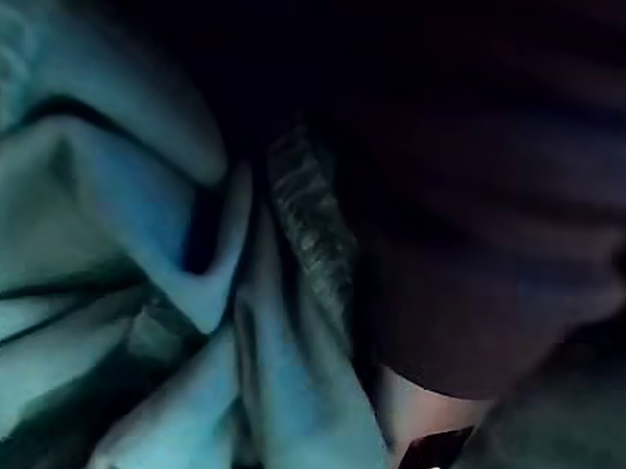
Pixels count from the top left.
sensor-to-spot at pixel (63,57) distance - 6.6 centimetres
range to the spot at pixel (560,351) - 6.4 centimetres
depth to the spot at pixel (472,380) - 6.2 centimetres
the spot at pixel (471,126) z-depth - 5.1 centimetres
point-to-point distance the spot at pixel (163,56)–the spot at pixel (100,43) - 0.8 centimetres
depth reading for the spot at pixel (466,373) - 6.2 centimetres
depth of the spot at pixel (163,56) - 7.0 centimetres
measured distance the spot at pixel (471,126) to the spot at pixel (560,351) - 3.8 centimetres
